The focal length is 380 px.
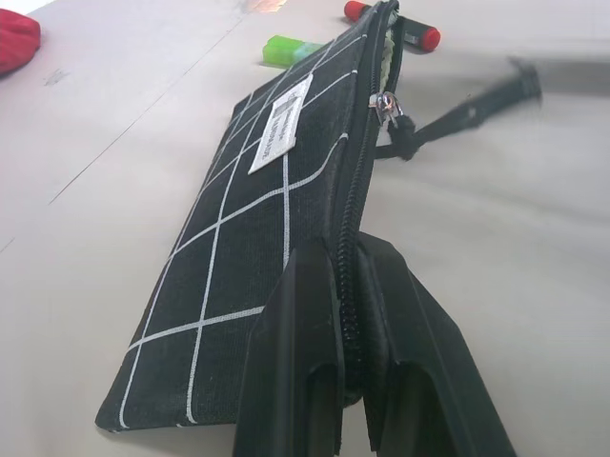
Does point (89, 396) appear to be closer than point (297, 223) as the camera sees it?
No

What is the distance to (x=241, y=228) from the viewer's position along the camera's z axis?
148 millimetres

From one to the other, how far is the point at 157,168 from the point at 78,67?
0.908 ft

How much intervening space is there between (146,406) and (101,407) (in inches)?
1.35

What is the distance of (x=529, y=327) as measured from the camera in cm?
14.5

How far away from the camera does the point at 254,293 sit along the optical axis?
12.2 cm

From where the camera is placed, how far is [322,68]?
18.2cm

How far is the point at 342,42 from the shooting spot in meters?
0.182

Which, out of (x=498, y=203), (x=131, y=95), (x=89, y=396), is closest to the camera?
(x=89, y=396)

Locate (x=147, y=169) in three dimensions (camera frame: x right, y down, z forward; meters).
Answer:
(-0.114, -0.042, 0.268)

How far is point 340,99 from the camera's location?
0.140 metres

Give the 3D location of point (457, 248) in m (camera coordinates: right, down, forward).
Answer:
(0.071, 0.009, 0.176)

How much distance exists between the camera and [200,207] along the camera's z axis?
0.195 metres

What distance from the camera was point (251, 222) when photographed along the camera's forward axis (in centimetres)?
14.5

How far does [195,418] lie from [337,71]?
143 mm

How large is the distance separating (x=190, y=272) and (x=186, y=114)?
20.0 cm

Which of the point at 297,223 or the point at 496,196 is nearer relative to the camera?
the point at 297,223

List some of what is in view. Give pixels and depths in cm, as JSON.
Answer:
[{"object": "red marker", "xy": [419, 35], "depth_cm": 31.8}]
